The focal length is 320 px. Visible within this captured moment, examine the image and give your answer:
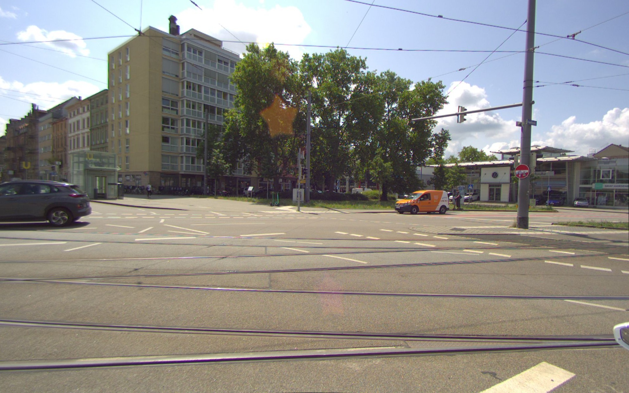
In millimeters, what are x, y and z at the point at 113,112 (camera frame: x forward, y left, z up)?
(53344, 33720, 13685)

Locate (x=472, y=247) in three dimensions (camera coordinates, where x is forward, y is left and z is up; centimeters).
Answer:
(885, -428, -128)

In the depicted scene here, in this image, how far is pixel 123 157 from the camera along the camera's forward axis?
51.2 meters

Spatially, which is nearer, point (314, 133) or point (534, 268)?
point (534, 268)

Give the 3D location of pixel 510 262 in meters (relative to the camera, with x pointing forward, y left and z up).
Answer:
(7.02, -4.23, -1.33)

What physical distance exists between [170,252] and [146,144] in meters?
44.7

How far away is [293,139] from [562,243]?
40576mm

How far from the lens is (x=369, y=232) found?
11393 mm

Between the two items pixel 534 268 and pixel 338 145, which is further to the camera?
pixel 338 145

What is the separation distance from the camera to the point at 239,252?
7707mm

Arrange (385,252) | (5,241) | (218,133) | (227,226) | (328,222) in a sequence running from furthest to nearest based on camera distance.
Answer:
(218,133) > (328,222) > (227,226) > (5,241) > (385,252)

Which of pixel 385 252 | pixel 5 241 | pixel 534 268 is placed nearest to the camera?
pixel 534 268

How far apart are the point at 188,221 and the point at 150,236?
13.9 feet

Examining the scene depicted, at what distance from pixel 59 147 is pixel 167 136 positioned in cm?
4474

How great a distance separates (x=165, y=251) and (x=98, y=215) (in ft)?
20.2

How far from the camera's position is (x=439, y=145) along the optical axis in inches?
1750

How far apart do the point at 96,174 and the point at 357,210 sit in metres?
24.5

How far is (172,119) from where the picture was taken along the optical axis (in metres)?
48.7

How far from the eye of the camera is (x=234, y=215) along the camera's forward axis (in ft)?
60.7

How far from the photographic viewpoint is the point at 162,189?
155ft

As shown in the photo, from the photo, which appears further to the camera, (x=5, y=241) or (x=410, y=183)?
(x=410, y=183)

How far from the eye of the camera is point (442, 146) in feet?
145

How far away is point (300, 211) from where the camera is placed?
23481mm
